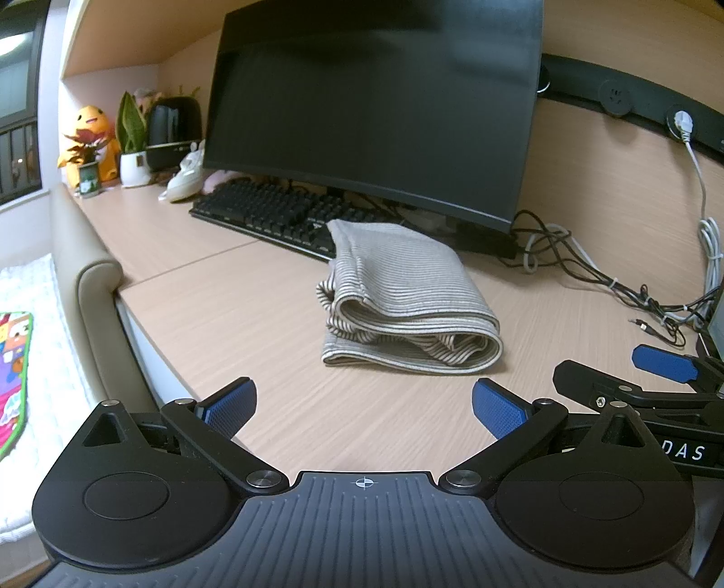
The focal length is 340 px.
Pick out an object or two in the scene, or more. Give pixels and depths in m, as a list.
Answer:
- keyboard [272, 213]: 0.567 m
- dark monitor [371, 104]: 0.457 m
- striped cloth [407, 294]: 0.295 m
- desk [217, 308]: 0.368 m

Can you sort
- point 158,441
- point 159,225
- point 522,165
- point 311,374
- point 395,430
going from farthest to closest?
point 159,225 → point 522,165 → point 311,374 → point 395,430 → point 158,441

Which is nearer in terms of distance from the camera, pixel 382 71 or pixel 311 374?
pixel 311 374

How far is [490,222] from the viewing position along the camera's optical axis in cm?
40.1

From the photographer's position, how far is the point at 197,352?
300 millimetres

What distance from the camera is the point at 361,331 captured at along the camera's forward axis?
309 millimetres

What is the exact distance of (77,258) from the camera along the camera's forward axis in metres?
0.365

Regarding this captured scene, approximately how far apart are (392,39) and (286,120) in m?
0.257

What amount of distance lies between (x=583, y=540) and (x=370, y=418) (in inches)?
8.66

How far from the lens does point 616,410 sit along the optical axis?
76 millimetres

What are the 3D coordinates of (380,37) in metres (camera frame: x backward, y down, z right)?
(-0.411, -0.401, 0.026)

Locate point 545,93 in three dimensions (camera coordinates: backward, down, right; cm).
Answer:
(-44.6, -35.1, 31.5)

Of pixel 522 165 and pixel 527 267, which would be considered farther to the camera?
pixel 527 267

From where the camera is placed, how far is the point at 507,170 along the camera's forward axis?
1.215ft

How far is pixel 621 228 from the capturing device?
44.5 cm

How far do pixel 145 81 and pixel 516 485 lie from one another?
2.335 meters

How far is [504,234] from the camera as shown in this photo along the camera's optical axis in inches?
21.49

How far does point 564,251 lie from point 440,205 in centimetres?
25.6
